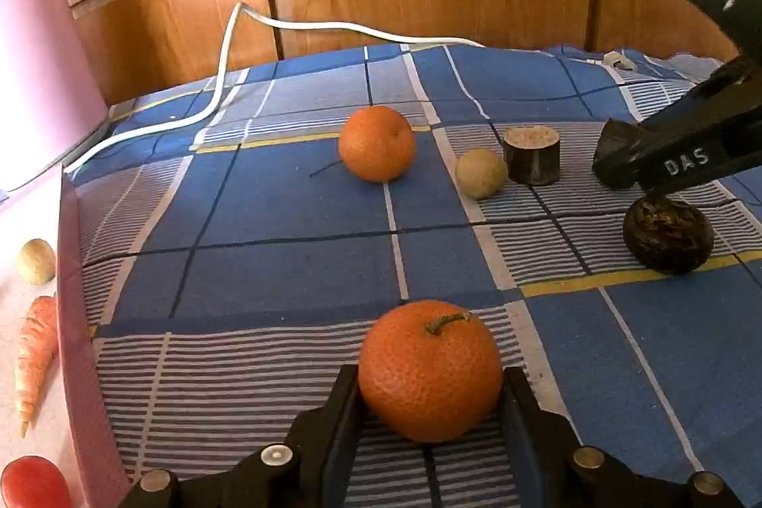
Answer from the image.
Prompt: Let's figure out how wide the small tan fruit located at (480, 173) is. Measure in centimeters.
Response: Just about 2.7 cm.

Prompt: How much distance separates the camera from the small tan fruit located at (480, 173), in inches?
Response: Roughly 7.7 in from the viewpoint.

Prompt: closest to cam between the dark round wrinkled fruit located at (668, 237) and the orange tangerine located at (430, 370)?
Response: That's the orange tangerine.

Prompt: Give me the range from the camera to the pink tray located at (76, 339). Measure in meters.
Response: Depth: 0.123 m.

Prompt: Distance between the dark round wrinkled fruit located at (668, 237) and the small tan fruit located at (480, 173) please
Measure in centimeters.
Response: Around 9.4 cm, point to point.

